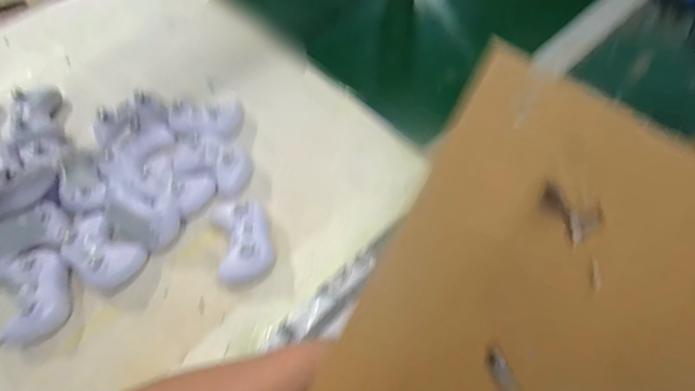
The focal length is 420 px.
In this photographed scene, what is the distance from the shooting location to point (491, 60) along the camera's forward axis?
0.856 feet

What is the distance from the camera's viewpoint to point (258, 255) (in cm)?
51.0

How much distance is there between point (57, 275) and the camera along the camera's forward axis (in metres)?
0.533

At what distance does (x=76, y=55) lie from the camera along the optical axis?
778mm

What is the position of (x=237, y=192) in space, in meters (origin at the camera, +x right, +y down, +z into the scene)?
(-0.155, -0.005, 0.600)

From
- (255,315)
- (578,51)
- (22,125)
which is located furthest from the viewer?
(578,51)

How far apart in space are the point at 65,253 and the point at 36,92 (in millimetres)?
315

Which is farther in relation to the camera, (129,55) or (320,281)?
(129,55)

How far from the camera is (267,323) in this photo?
0.504 meters

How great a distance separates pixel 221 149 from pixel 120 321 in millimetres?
252

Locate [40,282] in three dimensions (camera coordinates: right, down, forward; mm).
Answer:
(-368, 104, 509)

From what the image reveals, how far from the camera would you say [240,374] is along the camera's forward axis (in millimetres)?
338

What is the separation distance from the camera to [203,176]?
1.951 feet

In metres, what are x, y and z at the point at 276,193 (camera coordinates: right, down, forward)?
(-0.100, -0.003, 0.600)

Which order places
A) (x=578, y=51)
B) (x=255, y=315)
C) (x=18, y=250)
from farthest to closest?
(x=578, y=51)
(x=18, y=250)
(x=255, y=315)

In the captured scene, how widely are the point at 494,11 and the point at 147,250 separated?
106.4 cm

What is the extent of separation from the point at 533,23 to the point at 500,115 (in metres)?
1.042

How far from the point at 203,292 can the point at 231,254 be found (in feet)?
0.200

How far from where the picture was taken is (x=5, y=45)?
813 millimetres

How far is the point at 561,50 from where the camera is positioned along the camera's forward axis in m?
0.724

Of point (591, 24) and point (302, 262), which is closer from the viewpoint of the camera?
point (302, 262)

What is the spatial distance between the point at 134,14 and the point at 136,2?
46 millimetres

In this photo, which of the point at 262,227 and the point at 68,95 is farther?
the point at 68,95
